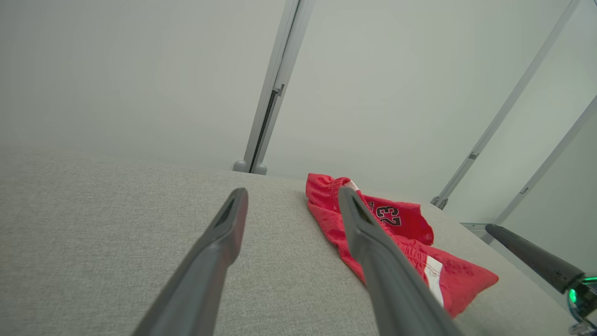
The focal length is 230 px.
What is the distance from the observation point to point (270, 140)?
2.412 ft

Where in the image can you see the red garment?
[396, 233]

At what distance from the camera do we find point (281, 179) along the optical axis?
449mm

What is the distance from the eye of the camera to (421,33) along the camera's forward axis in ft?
2.310

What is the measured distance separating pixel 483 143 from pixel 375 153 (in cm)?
59.1

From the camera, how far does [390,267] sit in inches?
2.64

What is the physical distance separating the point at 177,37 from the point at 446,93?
0.903 metres

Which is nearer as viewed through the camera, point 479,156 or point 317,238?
point 317,238

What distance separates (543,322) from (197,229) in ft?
1.736

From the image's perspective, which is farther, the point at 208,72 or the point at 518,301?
the point at 208,72

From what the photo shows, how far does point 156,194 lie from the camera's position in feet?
0.933

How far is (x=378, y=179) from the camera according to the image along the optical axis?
0.978 m

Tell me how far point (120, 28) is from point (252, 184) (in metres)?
0.461

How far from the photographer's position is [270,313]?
0.656 feet

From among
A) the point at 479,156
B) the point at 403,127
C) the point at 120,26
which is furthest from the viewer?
the point at 479,156

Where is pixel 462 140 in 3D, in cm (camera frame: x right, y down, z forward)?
(73.3, -17.0, 101.7)

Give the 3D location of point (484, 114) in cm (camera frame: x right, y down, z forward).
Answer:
(80.4, -28.0, 97.4)

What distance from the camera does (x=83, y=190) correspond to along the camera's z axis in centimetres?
24.7
